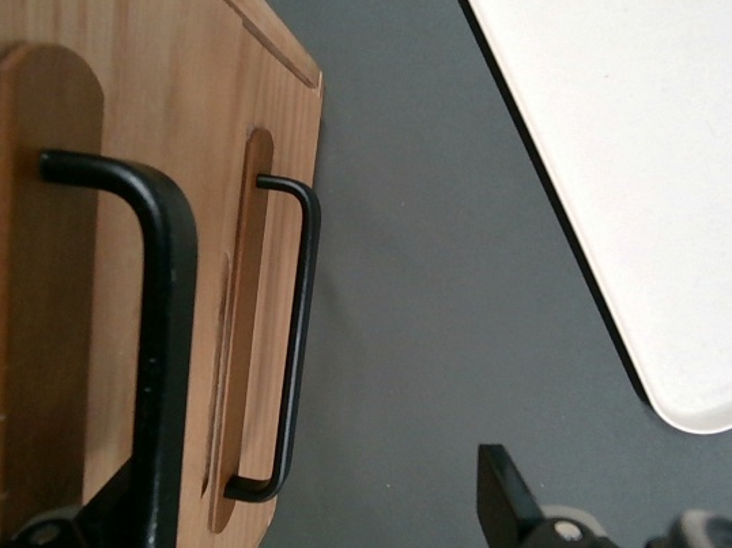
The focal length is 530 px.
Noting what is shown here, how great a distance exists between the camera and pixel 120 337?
0.15m

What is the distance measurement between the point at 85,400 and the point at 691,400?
38.4 cm

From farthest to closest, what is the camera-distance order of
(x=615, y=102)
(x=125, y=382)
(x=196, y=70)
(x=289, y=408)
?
(x=615, y=102), (x=289, y=408), (x=196, y=70), (x=125, y=382)

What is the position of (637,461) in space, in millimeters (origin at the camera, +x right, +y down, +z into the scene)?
(195, 135, 379)

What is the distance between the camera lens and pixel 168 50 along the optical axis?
0.16 meters

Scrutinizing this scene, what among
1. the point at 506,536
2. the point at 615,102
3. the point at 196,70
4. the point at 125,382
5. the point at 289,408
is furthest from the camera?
the point at 615,102

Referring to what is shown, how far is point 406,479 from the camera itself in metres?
0.41

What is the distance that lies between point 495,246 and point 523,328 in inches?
2.44

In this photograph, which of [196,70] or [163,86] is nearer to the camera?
[163,86]

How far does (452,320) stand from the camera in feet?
1.26

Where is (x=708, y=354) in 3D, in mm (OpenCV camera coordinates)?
(234, 55, 362)

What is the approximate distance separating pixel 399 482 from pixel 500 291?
0.17m

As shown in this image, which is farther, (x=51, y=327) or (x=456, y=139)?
(x=456, y=139)

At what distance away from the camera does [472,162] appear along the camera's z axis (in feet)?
1.21

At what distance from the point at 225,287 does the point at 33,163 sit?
0.436ft

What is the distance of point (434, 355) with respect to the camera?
39.0cm

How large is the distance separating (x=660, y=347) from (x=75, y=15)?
0.38 meters

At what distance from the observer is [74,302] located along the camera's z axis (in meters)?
0.12

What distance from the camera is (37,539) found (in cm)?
9.3

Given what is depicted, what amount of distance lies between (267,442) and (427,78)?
0.902ft

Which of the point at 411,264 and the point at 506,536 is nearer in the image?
the point at 506,536

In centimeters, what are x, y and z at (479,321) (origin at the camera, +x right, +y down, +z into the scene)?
(8.2, 3.5, 38.2)

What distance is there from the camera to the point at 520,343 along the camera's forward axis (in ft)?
1.25
